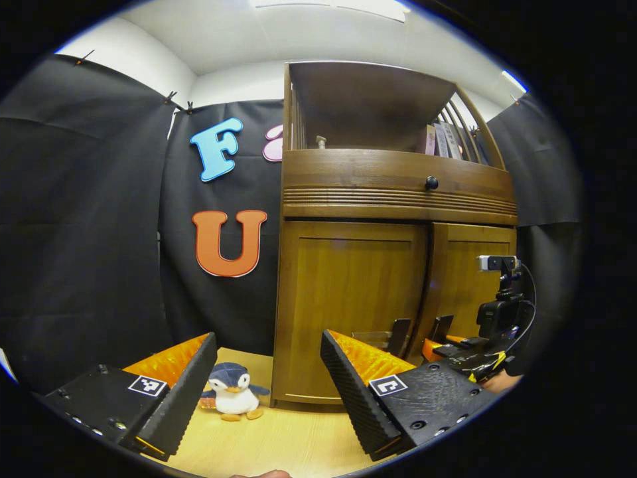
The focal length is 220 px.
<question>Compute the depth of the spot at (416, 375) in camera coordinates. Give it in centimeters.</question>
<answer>About 7.1cm.</answer>
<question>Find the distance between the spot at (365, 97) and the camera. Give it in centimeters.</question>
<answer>It's roughly 60.6cm from the lens.</answer>
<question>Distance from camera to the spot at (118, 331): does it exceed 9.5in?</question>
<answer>Yep</answer>
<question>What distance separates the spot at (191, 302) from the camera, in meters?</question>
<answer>Somewhere near 0.756m.</answer>
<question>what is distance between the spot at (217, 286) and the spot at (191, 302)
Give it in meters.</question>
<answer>About 0.167m.</answer>
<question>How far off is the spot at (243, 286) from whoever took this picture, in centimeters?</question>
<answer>Approximately 77.1cm.</answer>
